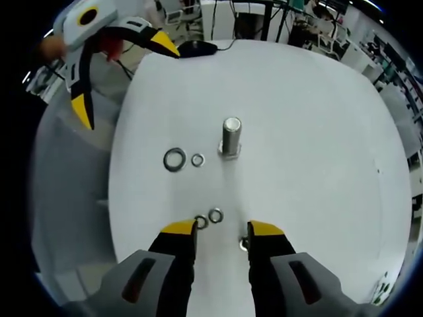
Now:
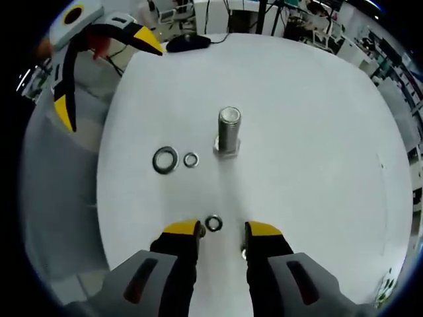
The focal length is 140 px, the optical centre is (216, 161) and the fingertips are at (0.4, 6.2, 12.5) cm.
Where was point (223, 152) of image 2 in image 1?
[226, 154]
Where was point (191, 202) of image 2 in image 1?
[196, 198]
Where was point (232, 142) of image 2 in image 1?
[234, 147]
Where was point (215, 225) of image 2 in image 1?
[216, 217]
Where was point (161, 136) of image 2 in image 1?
[170, 138]
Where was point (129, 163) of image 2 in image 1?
[141, 162]
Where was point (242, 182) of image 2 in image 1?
[242, 181]
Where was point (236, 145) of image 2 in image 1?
[237, 149]
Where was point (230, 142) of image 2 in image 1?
[232, 146]
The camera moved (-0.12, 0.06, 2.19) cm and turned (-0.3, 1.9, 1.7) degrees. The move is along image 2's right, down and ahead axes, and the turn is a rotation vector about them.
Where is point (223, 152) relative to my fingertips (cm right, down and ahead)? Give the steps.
In image 1: (226, 154)
Lens distortion: small
Corrected for the turn = (226, 154) rotated by (0.3, -1.9, -1.7) degrees = (221, 153)
Disparity in x = 221 − 223 = -2 px, too small to triangulate
Estimated depth ≈ 15.8 cm
Right of the camera = (x − centre x) × depth / focal length = (223 − 216) × 15.8 / 140 = 0.8 cm
Down from the camera = (y − centre y) × depth / focal length = (152 − 161) × 15.8 / 140 = -1.0 cm
Offset = (right, down, depth) − fingertips = (0.8, -1.0, 15.8) − (0.4, 6.2, 12.5) = (0.4, -7.2, 3.3) cm
Would the fingertips close on that exact spot? no
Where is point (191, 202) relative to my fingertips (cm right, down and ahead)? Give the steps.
In image 1: (196, 198)
Lens distortion: small
Corrected for the turn = (196, 198) rotated by (0.3, -1.9, -1.7) degrees = (192, 198)
Disparity in y = 198 − 202 = -4 px, too small to triangulate
Estimated depth ≈ 15.2 cm
Right of the camera ≈ -2.8 cm
Down from the camera ≈ 4.6 cm
Offset = (right, down, depth) − fingertips = (-2.8, 4.6, 15.2) − (0.4, 6.2, 12.5) = (-3.2, -1.6, 2.7) cm
Would the fingertips close on that exact spot? no
